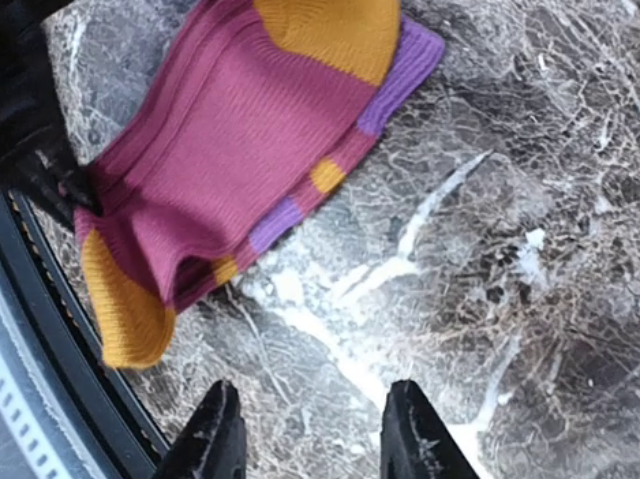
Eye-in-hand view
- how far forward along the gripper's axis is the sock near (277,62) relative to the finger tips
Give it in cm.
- roughly 11 cm
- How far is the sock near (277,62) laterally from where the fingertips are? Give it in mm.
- left: 14 mm
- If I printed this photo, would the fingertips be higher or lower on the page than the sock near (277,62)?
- lower
